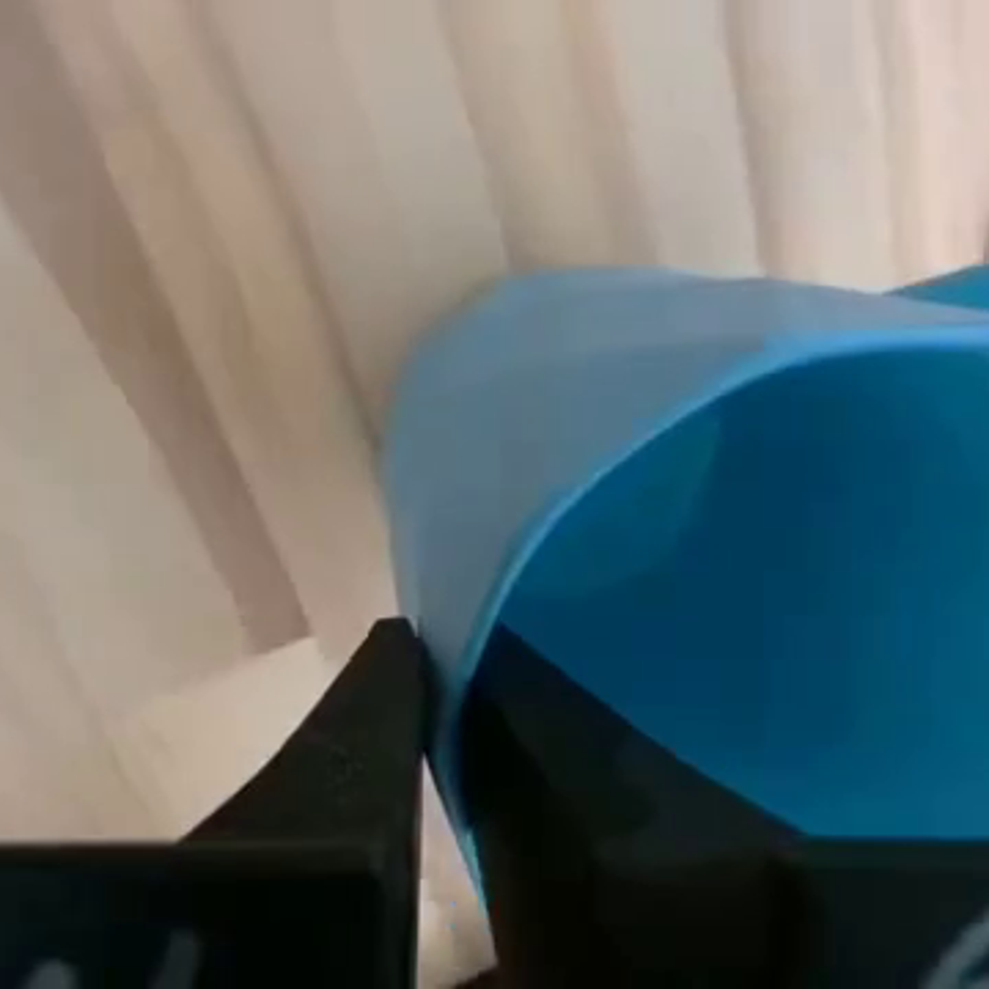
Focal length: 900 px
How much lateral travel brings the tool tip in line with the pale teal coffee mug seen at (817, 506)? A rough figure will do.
Right: 6 cm.
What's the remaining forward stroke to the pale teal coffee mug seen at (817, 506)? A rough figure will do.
4 cm.
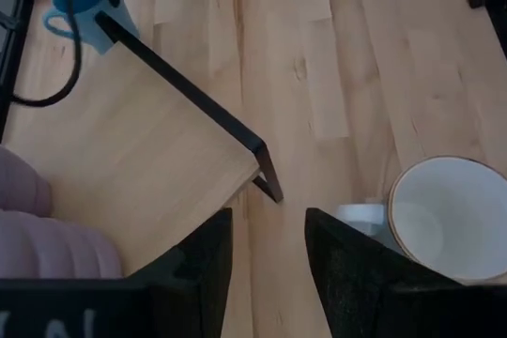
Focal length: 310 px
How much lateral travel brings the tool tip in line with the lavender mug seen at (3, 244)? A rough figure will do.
Left: 12 cm.
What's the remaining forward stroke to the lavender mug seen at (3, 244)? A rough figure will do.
2 cm.
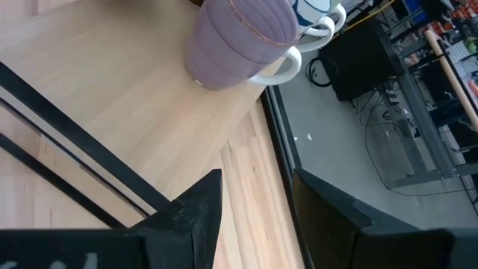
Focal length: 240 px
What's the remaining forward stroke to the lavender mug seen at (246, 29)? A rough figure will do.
11 cm.
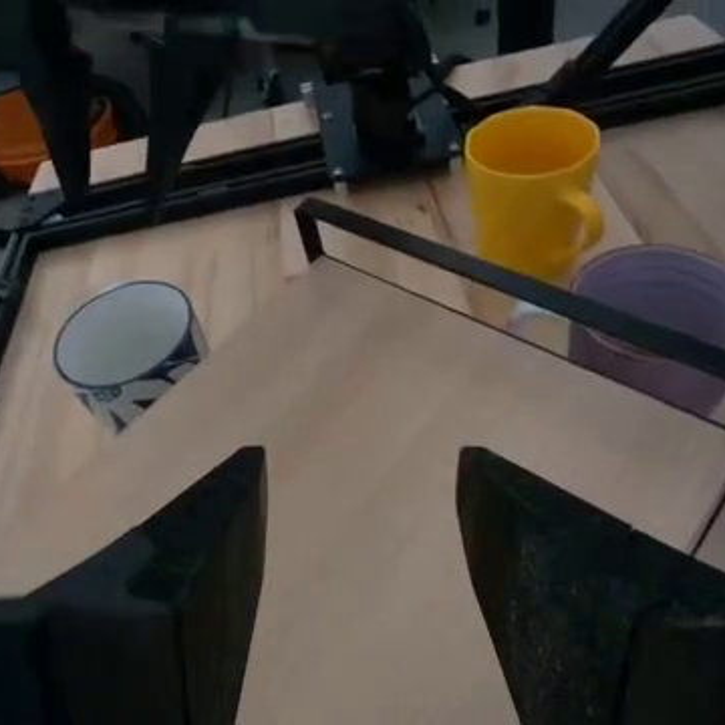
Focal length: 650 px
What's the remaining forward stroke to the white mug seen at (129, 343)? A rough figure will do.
27 cm.
